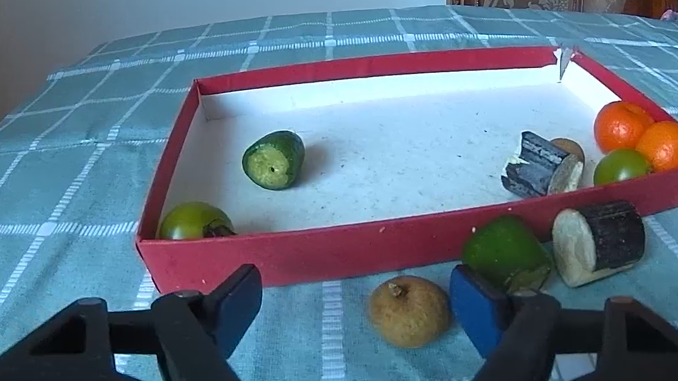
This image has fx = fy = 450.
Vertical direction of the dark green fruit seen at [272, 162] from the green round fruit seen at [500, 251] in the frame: up
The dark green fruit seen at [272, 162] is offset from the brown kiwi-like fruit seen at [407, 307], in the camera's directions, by 63 mm to the left, 53 mm up and 81 mm forward.
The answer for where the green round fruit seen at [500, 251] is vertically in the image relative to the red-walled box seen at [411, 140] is down.
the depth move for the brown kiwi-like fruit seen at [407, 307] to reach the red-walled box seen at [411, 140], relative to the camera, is farther
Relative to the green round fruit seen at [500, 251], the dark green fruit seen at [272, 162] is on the left in the image.
